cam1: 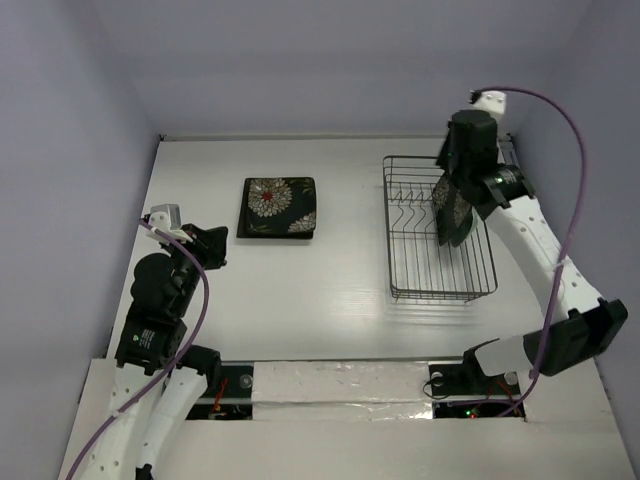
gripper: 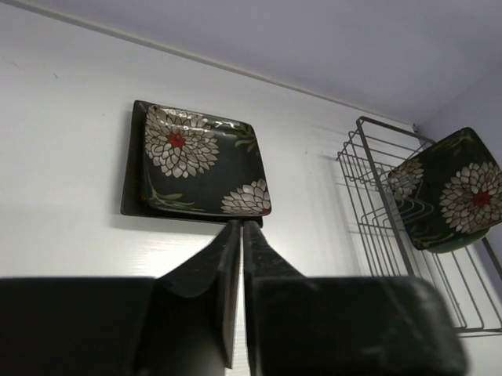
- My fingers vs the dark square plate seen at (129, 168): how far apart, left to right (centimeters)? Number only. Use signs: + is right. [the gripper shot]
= -15.9
